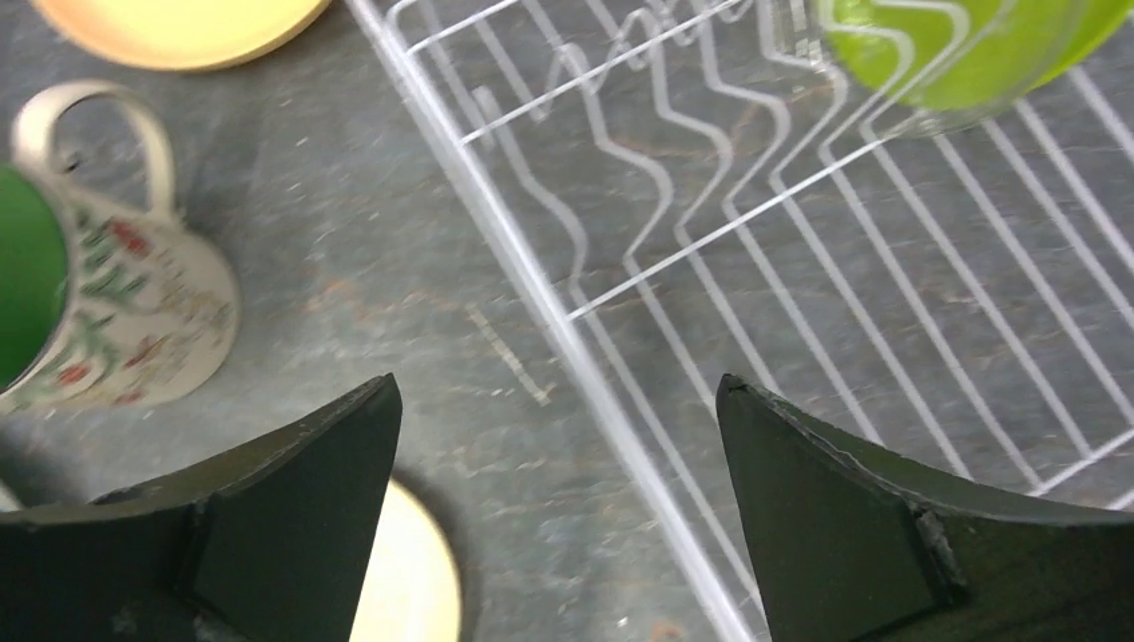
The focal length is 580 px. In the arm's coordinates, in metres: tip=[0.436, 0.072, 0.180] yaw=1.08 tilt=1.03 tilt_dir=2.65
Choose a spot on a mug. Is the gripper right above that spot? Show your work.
Mug: at (119, 294)
Where the gripper would land: (562, 398)
Gap right in the image ≈ -0.181 m
Gap up in the image ≈ 0.041 m
Image right, in the arm's axes = (cos(yaw), sin(yaw)) = (cos(1.08), sin(1.08)) = (0.471, 0.882)
Image up, in the arm's axes = (-sin(yaw), cos(yaw)) = (-0.882, 0.471)
Move = gap right × image right + gap up × image up = -0.181 × (0.471, 0.882) + 0.041 × (-0.882, 0.471) = (-0.121, -0.140) m
Goal = tip + move = (0.436, 0.072) + (-0.121, -0.140) = (0.315, -0.068) m
Distance to move = √((-0.121)² + (-0.140)²) = 0.185 m
Lined up (within 0.02 m)? 0.185 ≥ 0.02, so no
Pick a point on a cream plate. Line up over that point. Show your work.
Cream plate: at (407, 611)
Where the gripper would land: (562, 398)
Gap right in the image ≈ -0.081 m
Gap up in the image ≈ -0.110 m
Image right, in the arm's axes = (cos(yaw), sin(yaw)) = (cos(1.08), sin(1.08)) = (0.471, 0.882)
Image up, in the arm's axes = (-sin(yaw), cos(yaw)) = (-0.882, 0.471)
Move = gap right × image right + gap up × image up = -0.081 × (0.471, 0.882) + (-0.110) × (-0.882, 0.471) = (0.059, -0.123) m
Goal = tip + move = (0.436, 0.072) + (0.059, -0.123) = (0.495, -0.051) m
Distance to move = √(0.059² + (-0.123)²) = 0.136 m
Lined up already (within 0.02 m)? 0.136 ≥ 0.02, so no
